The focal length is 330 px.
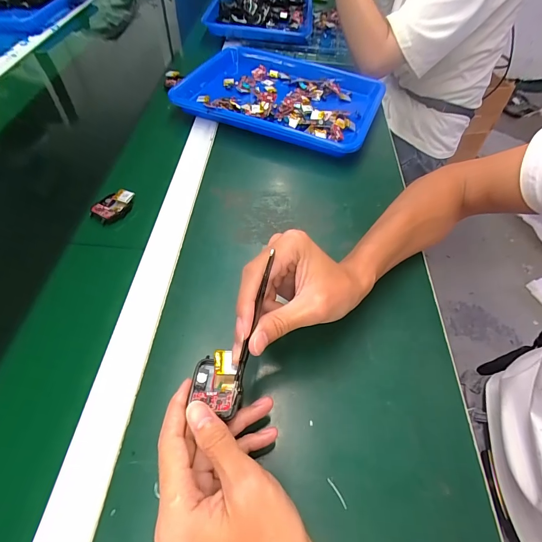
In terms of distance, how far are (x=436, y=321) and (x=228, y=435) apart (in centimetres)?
26.2

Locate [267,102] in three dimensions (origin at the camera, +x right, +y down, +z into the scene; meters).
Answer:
(-0.005, -0.289, 0.560)

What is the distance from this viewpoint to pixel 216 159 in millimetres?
494

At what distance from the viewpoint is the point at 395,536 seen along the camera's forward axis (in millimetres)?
242

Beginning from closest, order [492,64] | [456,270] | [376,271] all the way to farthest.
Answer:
[376,271]
[492,64]
[456,270]

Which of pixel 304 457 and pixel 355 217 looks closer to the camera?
pixel 304 457

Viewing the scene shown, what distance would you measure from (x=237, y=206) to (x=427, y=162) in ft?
2.183

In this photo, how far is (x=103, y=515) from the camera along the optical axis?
0.242m

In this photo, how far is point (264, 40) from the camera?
2.410 feet

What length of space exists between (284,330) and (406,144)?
2.569 feet

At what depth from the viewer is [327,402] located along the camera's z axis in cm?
29.6

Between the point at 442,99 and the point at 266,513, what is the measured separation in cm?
92.3

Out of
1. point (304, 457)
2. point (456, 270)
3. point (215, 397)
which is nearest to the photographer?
point (215, 397)

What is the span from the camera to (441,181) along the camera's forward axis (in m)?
0.394

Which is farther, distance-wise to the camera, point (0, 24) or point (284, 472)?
point (0, 24)

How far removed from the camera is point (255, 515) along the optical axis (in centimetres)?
18.6

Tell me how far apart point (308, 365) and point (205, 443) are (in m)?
0.127

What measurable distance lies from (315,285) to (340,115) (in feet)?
1.376

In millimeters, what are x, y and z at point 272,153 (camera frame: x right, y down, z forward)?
(2, -189, 529)

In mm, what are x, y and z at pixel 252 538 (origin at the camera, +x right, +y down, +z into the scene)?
(-10, 150, 183)

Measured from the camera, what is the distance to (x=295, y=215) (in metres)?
0.439

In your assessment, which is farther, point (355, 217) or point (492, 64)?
point (492, 64)

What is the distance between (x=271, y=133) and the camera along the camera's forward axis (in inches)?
20.40
